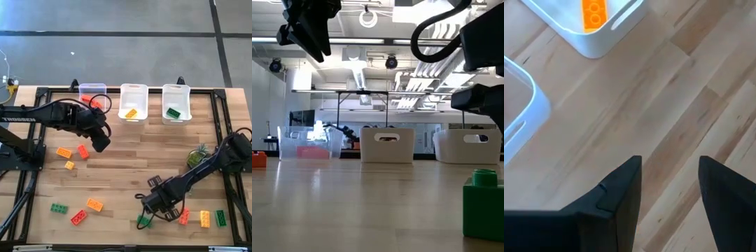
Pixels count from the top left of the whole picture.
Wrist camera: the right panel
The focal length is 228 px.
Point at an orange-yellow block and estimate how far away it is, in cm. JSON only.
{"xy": [594, 14], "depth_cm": 29.2}
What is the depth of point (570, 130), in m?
0.293
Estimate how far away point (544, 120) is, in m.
0.289
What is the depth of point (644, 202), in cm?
29.1
